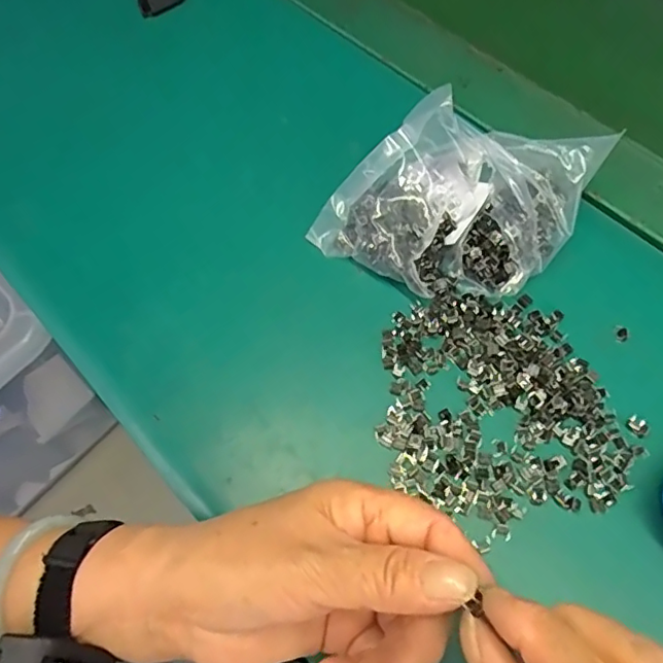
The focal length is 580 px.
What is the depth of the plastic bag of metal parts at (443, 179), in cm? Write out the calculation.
Endpoints: (371, 151), (569, 239)
Real size ≈ 12.5 cm
Size in pixels = √((569 − 371)² + (239 − 151)²) = 217 px
Depth = focal length × real size / size in pixels = 580 × 12.5 / 217 = 33.4 cm
